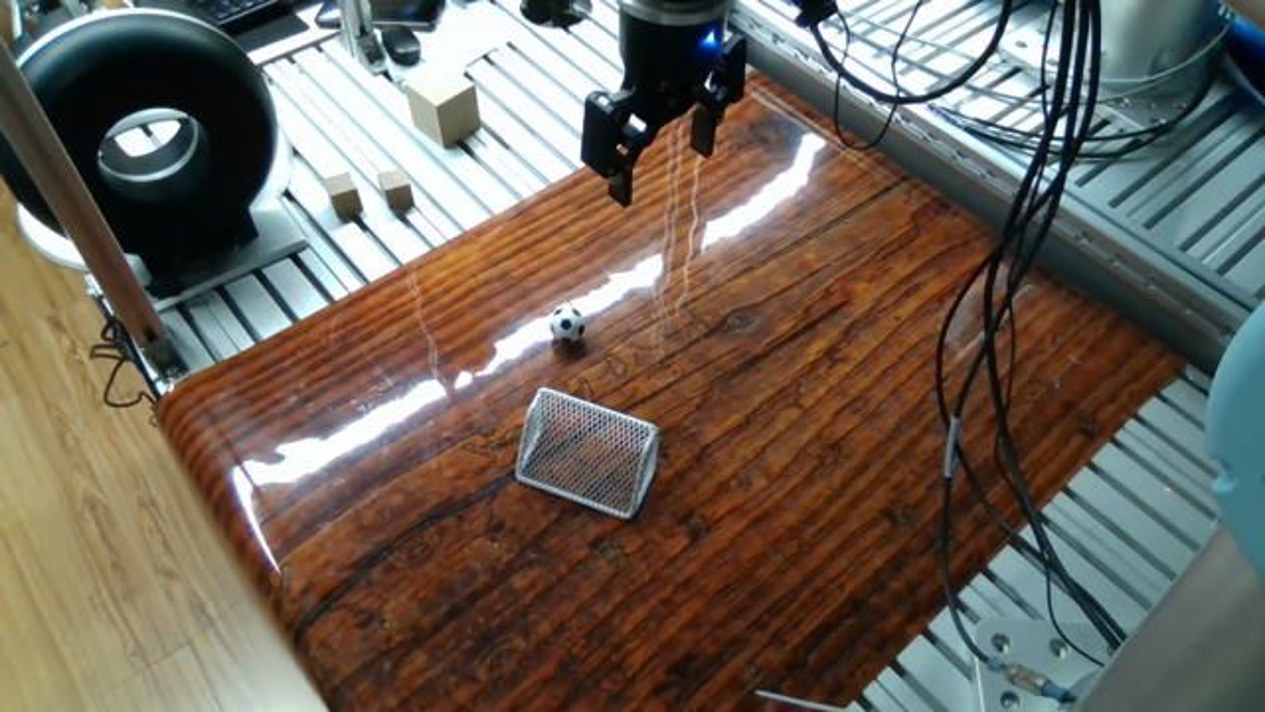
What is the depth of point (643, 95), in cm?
64.9
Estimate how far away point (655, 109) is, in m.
0.662
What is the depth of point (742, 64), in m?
0.703
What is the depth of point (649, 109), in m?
0.663
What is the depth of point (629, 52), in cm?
63.1
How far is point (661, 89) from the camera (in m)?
0.658
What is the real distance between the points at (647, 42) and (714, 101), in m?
0.104
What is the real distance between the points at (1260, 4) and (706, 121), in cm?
42.8
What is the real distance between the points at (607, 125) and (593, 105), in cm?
1.7
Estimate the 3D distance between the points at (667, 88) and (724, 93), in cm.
8.2
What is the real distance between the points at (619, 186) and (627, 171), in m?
0.017
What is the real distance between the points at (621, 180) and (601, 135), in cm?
5.8
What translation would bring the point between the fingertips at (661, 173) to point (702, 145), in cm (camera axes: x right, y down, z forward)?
3.5, -2.5, 1.1
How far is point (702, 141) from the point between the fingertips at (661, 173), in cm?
4.5
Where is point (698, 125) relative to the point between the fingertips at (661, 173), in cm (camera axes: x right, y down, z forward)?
3.1, -3.9, 0.1
